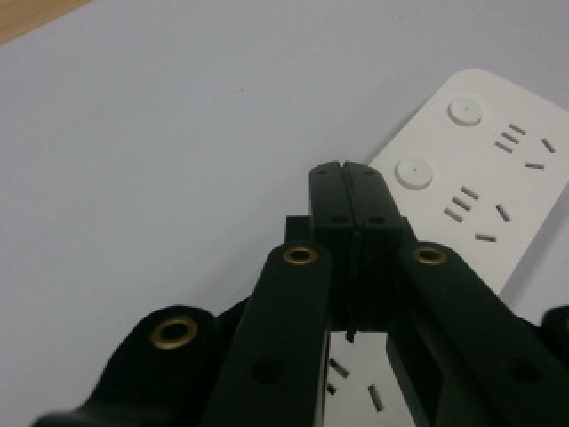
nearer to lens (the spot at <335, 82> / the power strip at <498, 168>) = the power strip at <498, 168>
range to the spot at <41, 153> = 8.3 inches
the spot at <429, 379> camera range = 2.5 inches
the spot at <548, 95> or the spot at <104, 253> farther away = the spot at <548, 95>
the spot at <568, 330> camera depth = 2.2 inches
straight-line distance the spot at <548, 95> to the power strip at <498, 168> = 3.8 inches
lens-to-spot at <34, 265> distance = 7.1 inches
